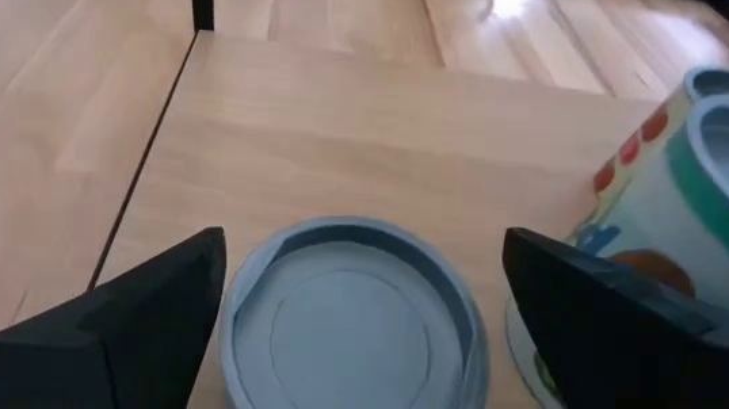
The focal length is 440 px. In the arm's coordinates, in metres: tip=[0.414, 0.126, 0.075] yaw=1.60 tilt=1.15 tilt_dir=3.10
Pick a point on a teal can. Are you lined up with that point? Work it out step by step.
Teal can: pixel (347, 301)
Going straight down, the gripper lands at: (363, 271)
Error right in the picture ≈ -0.004 m
Error up in the picture ≈ -0.009 m
Picture right, in the arm's axes = (cos(yaw), sin(yaw)) = (cos(1.60), sin(1.60)) = (-0.029, 1.000)
Picture up, in the arm's axes = (-sin(yaw), cos(yaw)) = (-1.000, -0.029)
Move = error right * picture right + error up * picture up = -0.004 * (-0.029, 1.000) + (-0.009) * (-1.000, -0.029) = (0.009, -0.004) m
New position = tip + move = (0.414, 0.126) + (0.009, -0.004) = (0.423, 0.122) m
Distance to move = sqrt(0.009^2 + (-0.004)^2) = 0.010 m
Lined up (within 0.02 m)? 0.010 < 0.02, so yes
